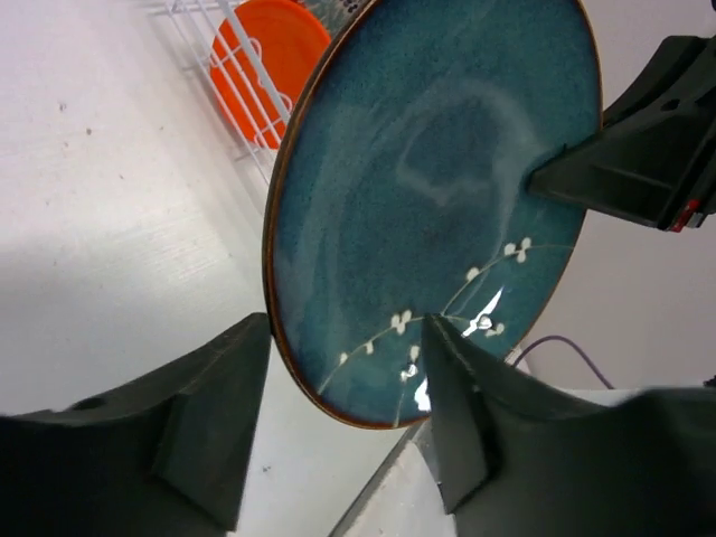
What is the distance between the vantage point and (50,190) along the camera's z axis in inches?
14.40

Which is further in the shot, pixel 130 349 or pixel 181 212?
pixel 181 212

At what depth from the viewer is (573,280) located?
2.691ft

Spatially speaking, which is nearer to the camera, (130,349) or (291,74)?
(130,349)

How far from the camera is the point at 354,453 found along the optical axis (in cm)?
55.5

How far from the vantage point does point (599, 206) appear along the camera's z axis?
0.813 ft

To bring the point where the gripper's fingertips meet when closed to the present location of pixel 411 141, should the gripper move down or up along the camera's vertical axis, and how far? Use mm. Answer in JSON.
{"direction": "up", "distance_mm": 67}

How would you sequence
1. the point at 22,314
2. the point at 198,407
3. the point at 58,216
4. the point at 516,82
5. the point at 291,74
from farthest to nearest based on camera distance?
the point at 291,74 → the point at 58,216 → the point at 22,314 → the point at 516,82 → the point at 198,407

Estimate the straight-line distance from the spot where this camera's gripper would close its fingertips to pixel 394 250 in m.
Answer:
0.05

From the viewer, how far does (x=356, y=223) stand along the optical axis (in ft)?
0.53

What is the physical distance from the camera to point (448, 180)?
0.19 metres

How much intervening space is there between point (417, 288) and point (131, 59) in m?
0.42

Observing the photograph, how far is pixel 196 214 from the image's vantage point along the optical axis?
1.510ft

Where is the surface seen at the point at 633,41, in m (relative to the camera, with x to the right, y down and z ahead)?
(0.386, -0.330, 0.612)

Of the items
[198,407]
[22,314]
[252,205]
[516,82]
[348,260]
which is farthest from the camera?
[252,205]

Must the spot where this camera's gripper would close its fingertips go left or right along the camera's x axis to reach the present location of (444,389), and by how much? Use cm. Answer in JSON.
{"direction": "right", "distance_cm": 3.0}

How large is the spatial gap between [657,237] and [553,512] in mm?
800

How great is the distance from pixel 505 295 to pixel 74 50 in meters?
0.44

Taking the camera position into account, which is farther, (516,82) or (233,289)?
(233,289)

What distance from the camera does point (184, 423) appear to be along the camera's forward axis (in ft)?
0.28

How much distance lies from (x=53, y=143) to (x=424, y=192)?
358 millimetres

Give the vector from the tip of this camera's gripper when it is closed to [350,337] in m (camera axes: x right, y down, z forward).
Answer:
(0.002, 0.009, 0.027)

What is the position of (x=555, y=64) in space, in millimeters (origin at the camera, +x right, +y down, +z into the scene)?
(90, -97, 200)

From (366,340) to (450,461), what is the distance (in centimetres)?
7.2

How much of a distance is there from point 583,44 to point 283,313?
0.601 feet

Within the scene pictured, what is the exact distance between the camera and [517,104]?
0.659 ft

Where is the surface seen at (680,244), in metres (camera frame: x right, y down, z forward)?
(0.511, -0.048, 0.691)
